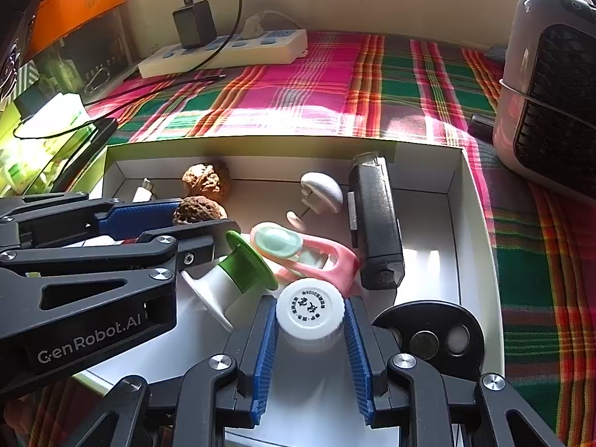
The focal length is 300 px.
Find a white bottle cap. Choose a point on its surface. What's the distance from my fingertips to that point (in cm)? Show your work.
Where the fingertips would meet: pixel (310, 311), depth ≈ 12.9 cm
White bottle cap: pixel (311, 308), depth ≈ 11.3 cm
Ahead = object depth − fingertip depth = 11.3 − 12.9 = -1.6 cm
Right of the fingertips ≈ 0.0 cm
Down from the fingertips ≈ -0.6 cm
Straight-line distance = √(ahead² + right² + down²) = √((-1.6)² + 0.0² + (-0.6)²) = 1.7 cm
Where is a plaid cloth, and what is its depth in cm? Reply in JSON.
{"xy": [557, 290], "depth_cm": 12.0}
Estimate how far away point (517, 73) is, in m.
0.13
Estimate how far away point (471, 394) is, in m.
0.07
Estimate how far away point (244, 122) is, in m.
0.24
